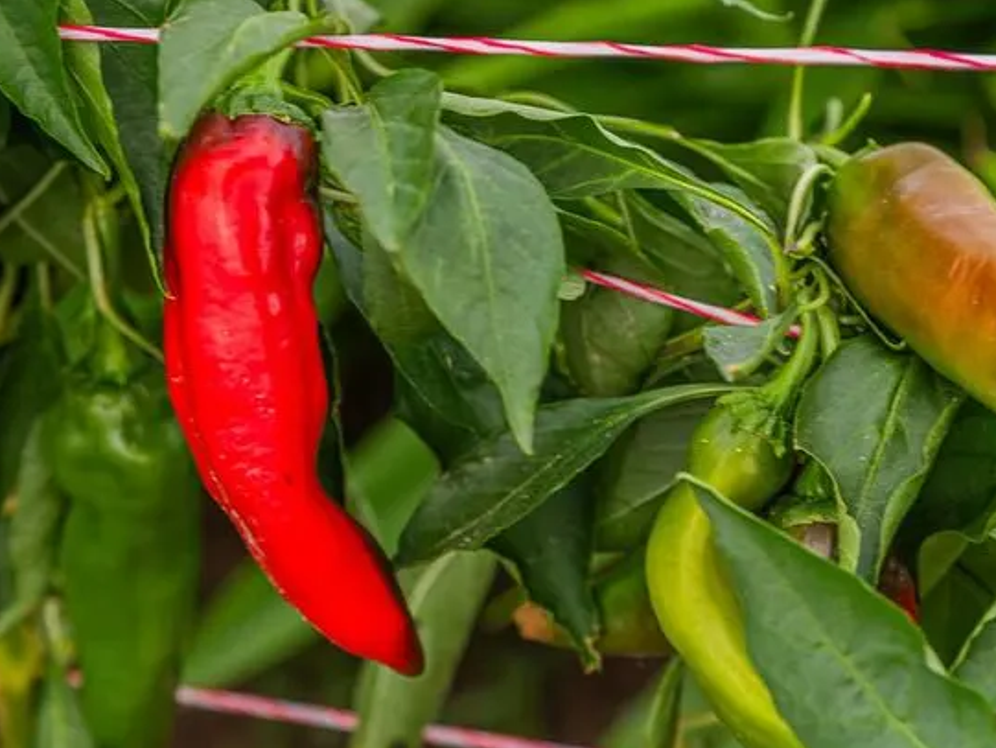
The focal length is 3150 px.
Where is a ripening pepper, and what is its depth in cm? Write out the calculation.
Location: (269, 374)
Endpoints: (208, 115), (347, 651)
Apparent size = sqrt((347 - 208)^2 + (651 - 115)^2) = 554 px
Real size ≈ 12.8 cm
Distance = focal length * real size / apparent size = 3150 * 12.8 / 554 = 72.8 cm
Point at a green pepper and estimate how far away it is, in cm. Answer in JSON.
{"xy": [126, 549], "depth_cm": 85.5}
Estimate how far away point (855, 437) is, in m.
0.715
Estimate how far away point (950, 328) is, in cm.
70.6
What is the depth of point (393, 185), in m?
0.665
